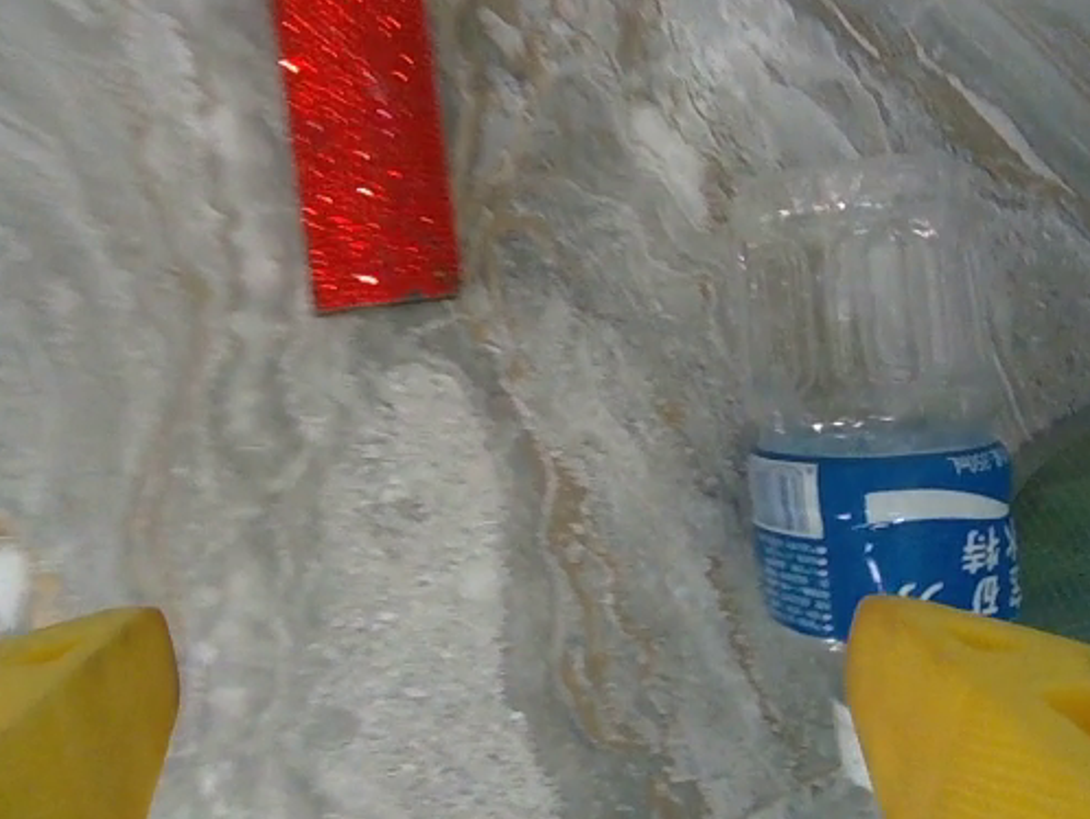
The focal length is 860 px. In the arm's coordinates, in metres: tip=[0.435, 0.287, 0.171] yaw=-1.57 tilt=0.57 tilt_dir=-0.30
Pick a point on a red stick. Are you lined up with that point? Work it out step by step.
Red stick: at (351, 38)
Where the gripper would land: (412, 500)
Error right in the image ≈ -0.017 m
Error up in the image ≈ 0.114 m
Image right, in the arm's axes = (cos(yaw), sin(yaw)) = (cos(-1.57), sin(-1.57)) = (0.001, -1.000)
Image up, in the arm's axes = (-sin(yaw), cos(yaw)) = (1.000, 0.001)
Move = error right × image right + error up × image up = -0.017 × (0.001, -1.000) + 0.114 × (1.000, 0.001) = (0.114, 0.017) m
Goal = tip + move = (0.435, 0.287) + (0.114, 0.017) = (0.549, 0.304) m
Distance to move = √(0.114² + 0.017²) = 0.115 m
Lined up (within 0.02 m)? 0.115 ≥ 0.02, so no
